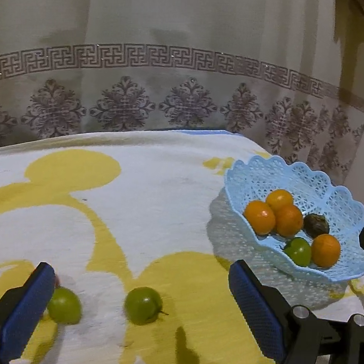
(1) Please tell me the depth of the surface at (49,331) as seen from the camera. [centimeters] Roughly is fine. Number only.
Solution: 14
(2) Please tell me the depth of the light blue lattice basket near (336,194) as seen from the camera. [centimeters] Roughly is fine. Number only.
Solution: 30
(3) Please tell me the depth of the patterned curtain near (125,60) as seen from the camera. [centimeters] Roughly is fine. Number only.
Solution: 42
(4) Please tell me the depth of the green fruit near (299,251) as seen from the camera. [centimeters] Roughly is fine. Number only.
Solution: 22
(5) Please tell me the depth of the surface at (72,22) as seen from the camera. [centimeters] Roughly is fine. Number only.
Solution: 34
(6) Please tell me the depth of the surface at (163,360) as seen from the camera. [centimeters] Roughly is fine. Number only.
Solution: 14
